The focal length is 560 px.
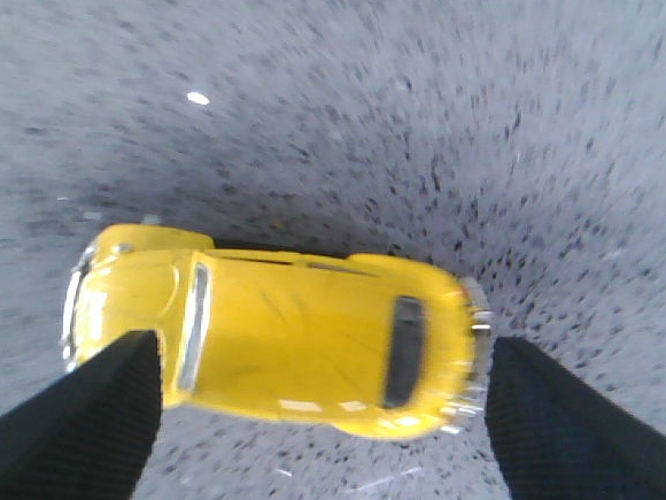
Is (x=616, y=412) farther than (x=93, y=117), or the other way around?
(x=93, y=117)

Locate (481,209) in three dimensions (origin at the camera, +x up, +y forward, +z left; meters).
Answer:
(0.013, 0.177, -0.047)

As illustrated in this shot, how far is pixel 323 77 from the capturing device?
0.182 metres

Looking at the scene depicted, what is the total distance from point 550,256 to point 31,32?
18.2 cm

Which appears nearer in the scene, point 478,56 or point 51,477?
point 51,477

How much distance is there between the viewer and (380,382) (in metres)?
0.123

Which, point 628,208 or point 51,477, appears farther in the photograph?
point 628,208

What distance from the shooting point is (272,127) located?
0.181 meters

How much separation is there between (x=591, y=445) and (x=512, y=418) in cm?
2.7

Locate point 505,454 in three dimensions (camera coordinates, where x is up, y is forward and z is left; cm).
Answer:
(-3.9, 11.0, -3.3)

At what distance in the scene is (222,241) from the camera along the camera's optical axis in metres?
0.178

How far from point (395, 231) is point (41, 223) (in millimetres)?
112

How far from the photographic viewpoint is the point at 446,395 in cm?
12.5

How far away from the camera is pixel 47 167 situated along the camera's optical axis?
0.596 feet

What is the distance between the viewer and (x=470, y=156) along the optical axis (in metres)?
0.179

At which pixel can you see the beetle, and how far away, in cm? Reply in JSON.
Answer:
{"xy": [276, 344], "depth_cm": 12.3}

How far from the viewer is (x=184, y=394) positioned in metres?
0.122

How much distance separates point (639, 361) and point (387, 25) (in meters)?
0.130
